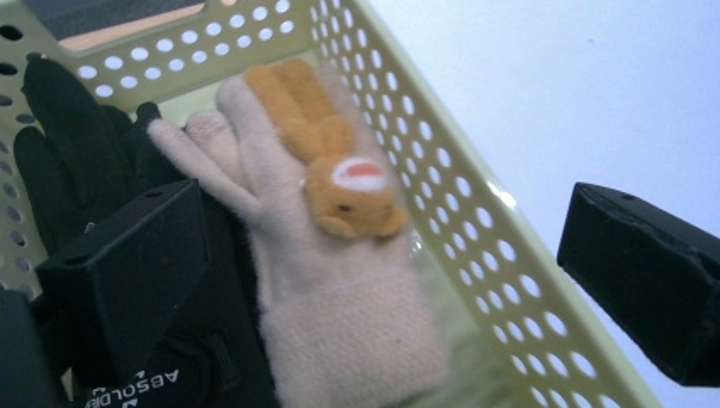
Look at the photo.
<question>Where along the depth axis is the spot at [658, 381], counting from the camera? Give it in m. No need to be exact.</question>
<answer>About 0.19 meters from the camera.</answer>
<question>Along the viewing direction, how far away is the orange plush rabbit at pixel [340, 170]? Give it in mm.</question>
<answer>Estimated at 161 millimeters.</answer>
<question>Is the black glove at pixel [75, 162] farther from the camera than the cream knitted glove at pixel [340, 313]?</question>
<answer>yes</answer>
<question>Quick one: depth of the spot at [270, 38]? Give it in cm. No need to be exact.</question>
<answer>24 centimeters, roughly.</answer>
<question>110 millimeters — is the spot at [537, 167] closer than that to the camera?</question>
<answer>no</answer>
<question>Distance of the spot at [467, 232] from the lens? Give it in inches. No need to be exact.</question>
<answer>Roughly 6 inches from the viewpoint.</answer>
